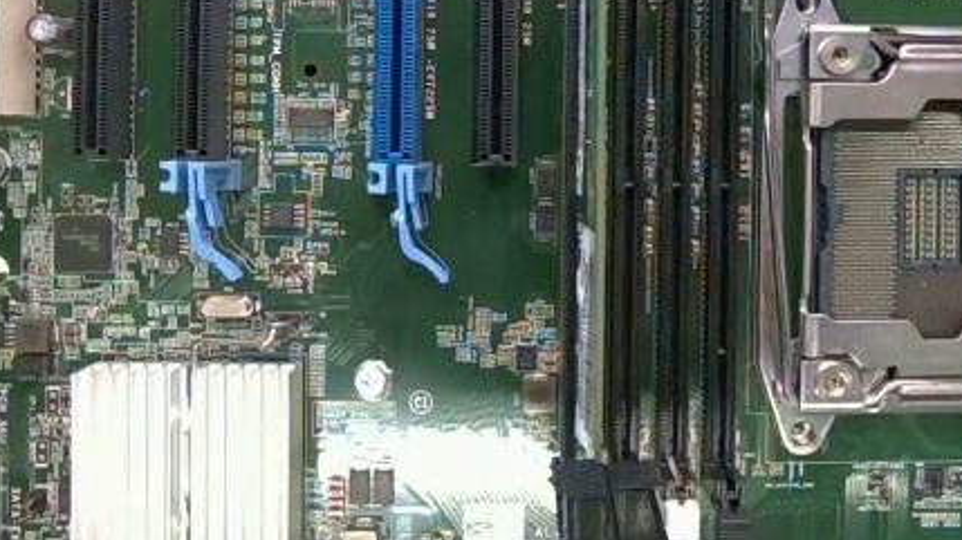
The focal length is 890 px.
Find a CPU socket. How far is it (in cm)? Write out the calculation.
Pixel: (936, 245)
Edge pixels: (941, 28), (941, 411)
Span in pixels = 411 - 28 = 383 px
Actual span ≈ 8.4 cm
Distance = focal length * actual span / span in pixels = 890 * 8.4 / 383 = 19.5 cm
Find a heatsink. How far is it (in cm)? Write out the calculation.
Pixel: (185, 451)
Edge pixels: (72, 471), (299, 471)
Span in pixels = 299 - 72 = 227 px
Actual span ≈ 4.5 cm
Distance = focal length * actual span / span in pixels = 890 * 4.5 / 227 = 17.6 cm
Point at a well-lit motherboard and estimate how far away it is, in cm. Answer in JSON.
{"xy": [442, 59], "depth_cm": 19.2}
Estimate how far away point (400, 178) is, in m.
0.180
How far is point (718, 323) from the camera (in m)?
0.193
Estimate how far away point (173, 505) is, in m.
0.181
